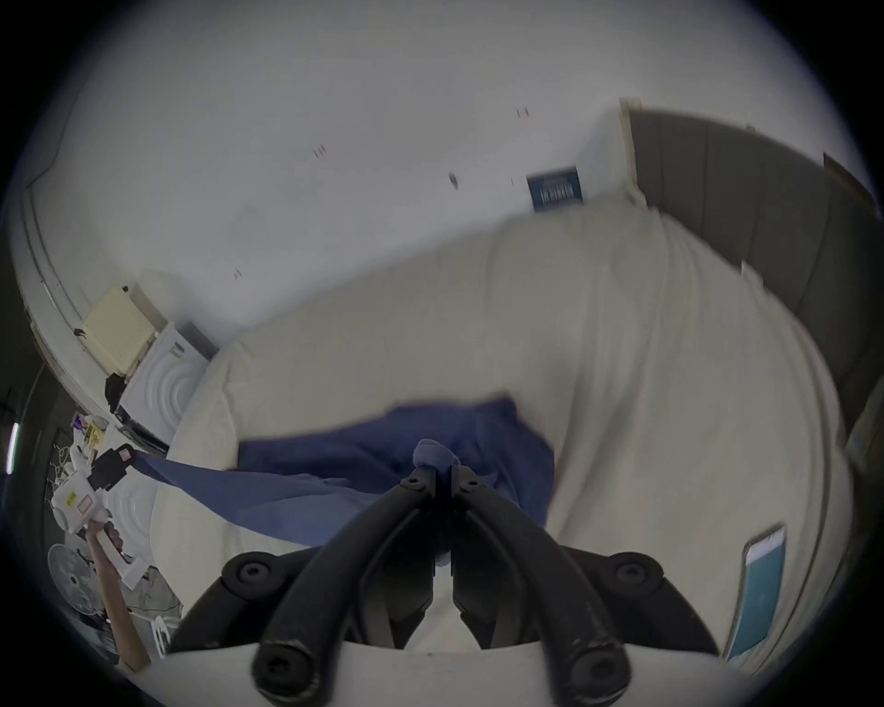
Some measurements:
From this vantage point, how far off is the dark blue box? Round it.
About 72 centimetres.
